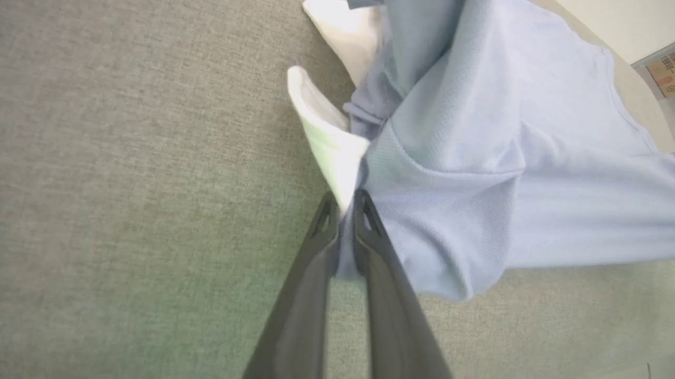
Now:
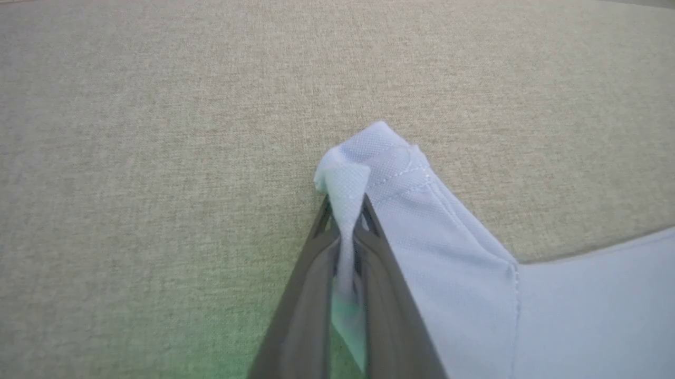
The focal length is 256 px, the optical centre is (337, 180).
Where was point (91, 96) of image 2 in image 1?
out of view
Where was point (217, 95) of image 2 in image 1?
out of view
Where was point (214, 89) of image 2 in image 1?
out of view
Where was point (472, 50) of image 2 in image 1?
out of view
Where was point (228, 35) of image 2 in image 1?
out of view
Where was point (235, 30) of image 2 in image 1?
out of view
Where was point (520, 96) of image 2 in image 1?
out of view
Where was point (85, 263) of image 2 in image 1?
out of view
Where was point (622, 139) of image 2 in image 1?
out of view
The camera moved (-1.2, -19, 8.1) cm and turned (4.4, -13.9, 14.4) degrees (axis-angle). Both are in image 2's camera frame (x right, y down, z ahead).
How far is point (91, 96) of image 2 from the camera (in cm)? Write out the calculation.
Match in image 1: out of view, so can't triangulate
Depth ≈ 12.0 cm
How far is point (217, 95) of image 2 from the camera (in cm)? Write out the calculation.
Match in image 1: out of view, so can't triangulate
Depth ≈ 12.3 cm
